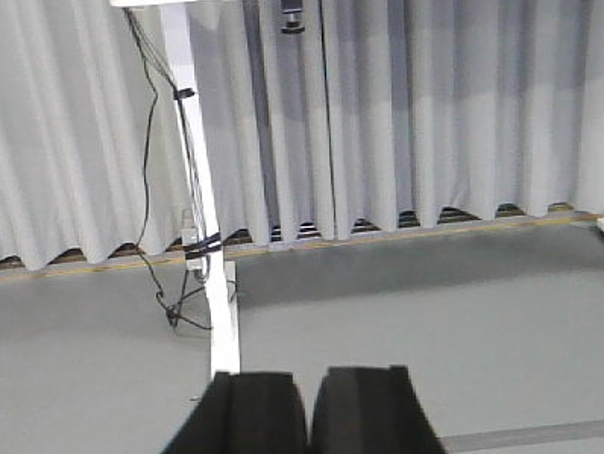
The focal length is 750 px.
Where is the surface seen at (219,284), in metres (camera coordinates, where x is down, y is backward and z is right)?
(0.124, -1.584, -0.176)

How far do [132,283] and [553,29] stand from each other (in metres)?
1.245

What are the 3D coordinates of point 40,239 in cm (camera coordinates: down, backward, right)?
(3.3, -200.7, -70.1)

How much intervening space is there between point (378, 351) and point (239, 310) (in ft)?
1.265

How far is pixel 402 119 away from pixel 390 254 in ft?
1.192

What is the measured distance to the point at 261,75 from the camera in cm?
185.9

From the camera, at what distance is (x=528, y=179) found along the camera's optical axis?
6.711ft

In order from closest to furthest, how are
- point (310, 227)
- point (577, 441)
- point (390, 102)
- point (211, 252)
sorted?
point (577, 441) → point (211, 252) → point (390, 102) → point (310, 227)

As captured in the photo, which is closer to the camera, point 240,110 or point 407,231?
point 240,110

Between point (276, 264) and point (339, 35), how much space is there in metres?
0.625

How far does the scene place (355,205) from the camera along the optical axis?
2.055 meters

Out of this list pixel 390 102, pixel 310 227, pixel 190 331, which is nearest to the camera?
pixel 190 331

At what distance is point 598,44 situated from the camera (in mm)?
1877

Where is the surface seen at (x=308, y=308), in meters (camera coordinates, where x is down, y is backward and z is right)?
(0.201, -1.809, 0.017)

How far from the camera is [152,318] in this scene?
1.802 m

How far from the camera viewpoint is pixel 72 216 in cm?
199.4

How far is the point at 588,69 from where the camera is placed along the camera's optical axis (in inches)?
75.42

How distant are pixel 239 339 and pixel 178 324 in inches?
6.04

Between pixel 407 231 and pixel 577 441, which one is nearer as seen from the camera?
pixel 577 441

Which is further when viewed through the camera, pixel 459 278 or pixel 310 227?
pixel 310 227

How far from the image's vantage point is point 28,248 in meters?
1.992

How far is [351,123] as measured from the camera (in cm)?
193.8

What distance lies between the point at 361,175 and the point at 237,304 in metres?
0.500
